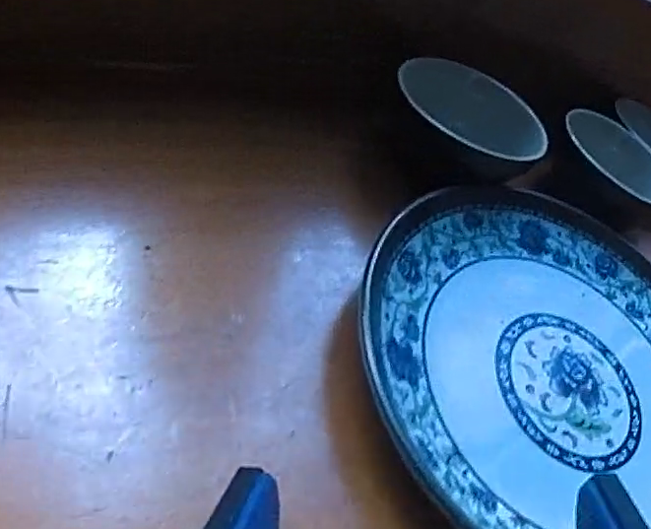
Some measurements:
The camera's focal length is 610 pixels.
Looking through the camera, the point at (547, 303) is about 0.19 m away.
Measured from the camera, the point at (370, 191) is 0.20 m away.
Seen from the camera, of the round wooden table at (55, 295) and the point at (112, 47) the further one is the point at (112, 47).
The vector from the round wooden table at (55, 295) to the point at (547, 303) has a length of 0.15 m.
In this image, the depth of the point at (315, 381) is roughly 0.15 m.
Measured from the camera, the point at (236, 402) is 0.14 m away.
